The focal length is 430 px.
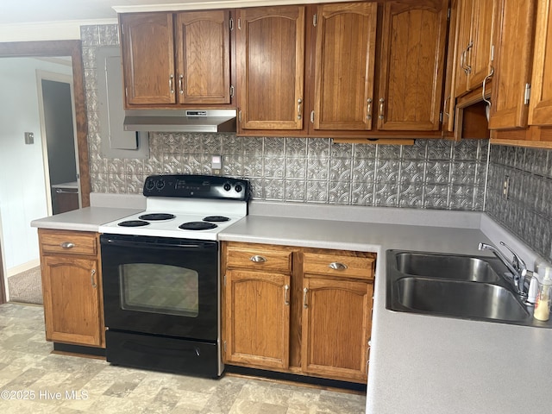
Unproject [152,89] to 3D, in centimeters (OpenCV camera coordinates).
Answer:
(-77, -73, 266)

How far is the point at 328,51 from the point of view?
7.89 feet

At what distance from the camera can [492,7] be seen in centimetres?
138

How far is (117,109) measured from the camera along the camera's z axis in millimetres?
3039

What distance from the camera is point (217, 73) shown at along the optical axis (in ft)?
8.43

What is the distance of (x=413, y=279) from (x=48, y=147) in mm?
4748

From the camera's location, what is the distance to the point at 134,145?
10.1 feet

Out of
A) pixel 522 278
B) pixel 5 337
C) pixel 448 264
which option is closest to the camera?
pixel 522 278

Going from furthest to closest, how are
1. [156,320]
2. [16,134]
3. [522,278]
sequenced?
[16,134] > [156,320] > [522,278]

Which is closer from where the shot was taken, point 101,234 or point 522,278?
point 522,278

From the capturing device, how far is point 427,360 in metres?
1.07

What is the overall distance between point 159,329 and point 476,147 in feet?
7.18

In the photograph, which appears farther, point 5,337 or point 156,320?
point 5,337

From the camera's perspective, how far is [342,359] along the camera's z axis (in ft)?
7.80

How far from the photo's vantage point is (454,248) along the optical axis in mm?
2143

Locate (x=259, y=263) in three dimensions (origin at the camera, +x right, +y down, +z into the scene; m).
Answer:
(-0.09, 0.31, 2.38)

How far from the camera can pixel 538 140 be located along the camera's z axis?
0.97 metres

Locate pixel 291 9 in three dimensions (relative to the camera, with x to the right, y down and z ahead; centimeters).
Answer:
(9, -111, 242)

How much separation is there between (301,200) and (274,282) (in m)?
0.71

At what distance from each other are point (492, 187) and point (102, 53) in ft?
8.86

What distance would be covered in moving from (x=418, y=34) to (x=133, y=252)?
1.99 meters

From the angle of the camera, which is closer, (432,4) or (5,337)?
(432,4)

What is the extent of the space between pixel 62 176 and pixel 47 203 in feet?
2.79
